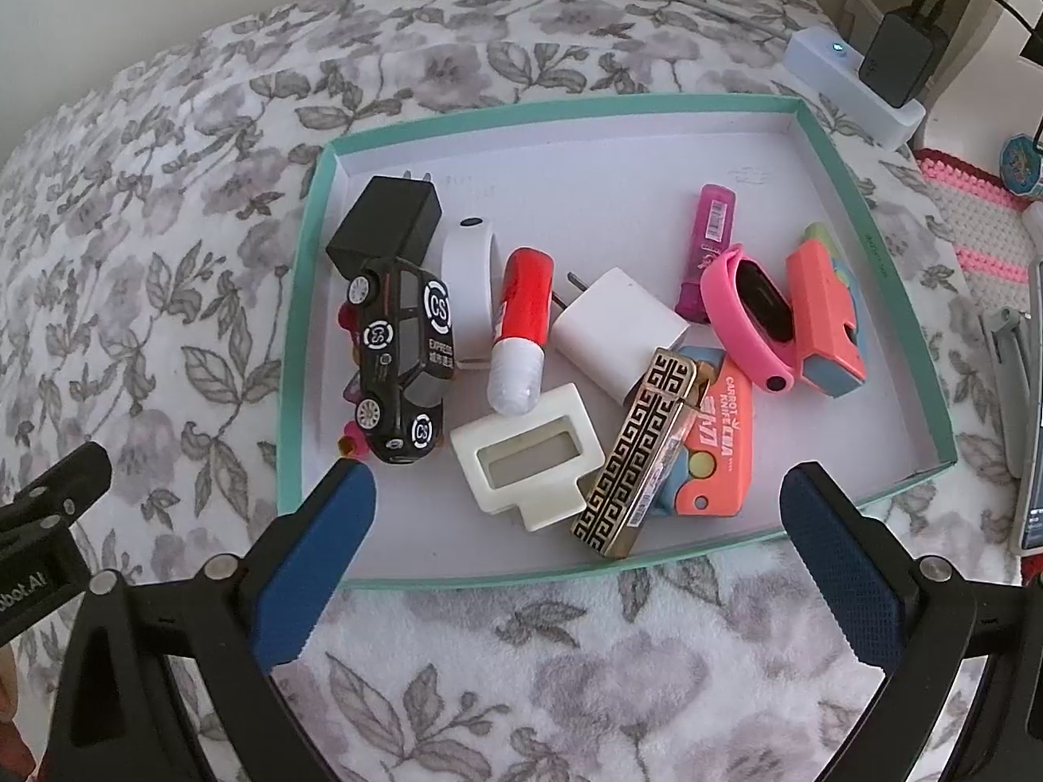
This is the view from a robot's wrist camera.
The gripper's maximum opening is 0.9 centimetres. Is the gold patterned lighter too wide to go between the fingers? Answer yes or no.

Yes

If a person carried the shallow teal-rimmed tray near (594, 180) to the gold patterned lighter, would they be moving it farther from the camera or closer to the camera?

Closer

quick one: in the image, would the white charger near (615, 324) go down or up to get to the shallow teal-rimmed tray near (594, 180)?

Up

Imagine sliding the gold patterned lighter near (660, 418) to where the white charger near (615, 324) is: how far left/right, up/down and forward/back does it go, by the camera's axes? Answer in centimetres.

1.4 centimetres left / 3.3 centimetres up / 2.4 centimetres forward

